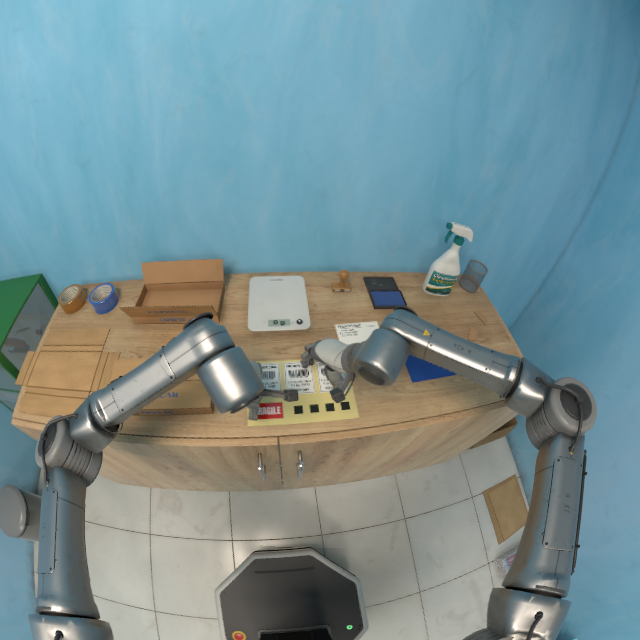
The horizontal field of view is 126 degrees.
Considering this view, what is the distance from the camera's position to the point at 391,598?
0.838 meters

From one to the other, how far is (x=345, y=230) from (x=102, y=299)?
0.835 m

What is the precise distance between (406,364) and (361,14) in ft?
2.908

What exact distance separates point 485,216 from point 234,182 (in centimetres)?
82.2

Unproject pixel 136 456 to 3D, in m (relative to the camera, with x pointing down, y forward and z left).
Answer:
(0.362, 0.605, 0.487)

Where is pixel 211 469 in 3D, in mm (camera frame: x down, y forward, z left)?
(430, 719, 312)

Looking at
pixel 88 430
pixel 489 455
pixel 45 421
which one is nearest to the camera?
pixel 88 430

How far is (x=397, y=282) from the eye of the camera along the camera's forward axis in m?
0.969

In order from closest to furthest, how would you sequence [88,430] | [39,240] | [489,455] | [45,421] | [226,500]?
[88,430] < [45,421] < [39,240] < [226,500] < [489,455]

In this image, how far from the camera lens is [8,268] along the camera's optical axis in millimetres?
660

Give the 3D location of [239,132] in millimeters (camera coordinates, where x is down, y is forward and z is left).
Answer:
(-456, 586, 196)

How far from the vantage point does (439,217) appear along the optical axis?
0.850m

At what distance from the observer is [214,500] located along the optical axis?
109.4 centimetres

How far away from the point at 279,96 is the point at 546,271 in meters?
1.368

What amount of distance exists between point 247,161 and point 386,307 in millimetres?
576

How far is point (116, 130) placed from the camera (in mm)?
494

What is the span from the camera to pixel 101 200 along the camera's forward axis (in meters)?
0.624

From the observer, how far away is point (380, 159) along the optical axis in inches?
27.12

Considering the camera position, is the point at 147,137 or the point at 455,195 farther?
the point at 455,195

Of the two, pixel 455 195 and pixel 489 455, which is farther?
pixel 489 455

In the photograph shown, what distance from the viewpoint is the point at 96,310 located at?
28.62 inches

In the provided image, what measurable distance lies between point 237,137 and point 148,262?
0.458 metres

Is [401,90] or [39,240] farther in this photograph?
[39,240]
